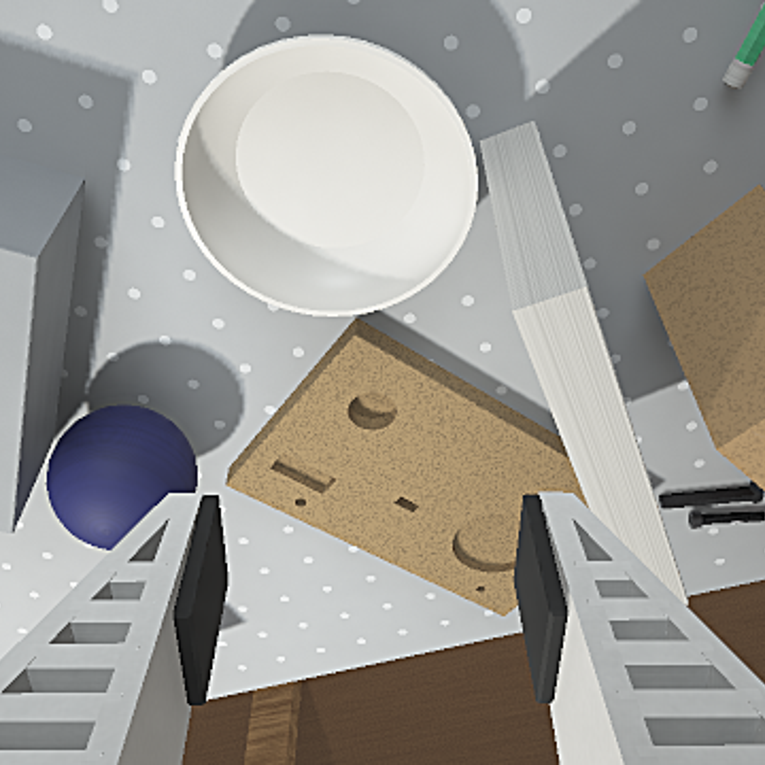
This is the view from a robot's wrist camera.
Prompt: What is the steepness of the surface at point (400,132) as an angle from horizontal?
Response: Around 0 degrees

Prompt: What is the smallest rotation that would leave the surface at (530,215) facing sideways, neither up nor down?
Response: Around 0 degrees

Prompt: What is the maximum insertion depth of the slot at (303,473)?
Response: Around 5 mm

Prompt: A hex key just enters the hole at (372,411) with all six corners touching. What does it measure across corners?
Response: Around 23 mm

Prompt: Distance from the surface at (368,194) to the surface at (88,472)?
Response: Around 166 mm

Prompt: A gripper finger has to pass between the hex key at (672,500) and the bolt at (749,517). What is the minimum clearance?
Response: Around 6 mm

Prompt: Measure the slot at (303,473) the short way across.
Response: Around 13 mm

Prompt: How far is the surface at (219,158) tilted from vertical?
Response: Around 54 degrees

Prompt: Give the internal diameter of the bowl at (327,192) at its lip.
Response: Around 105 mm

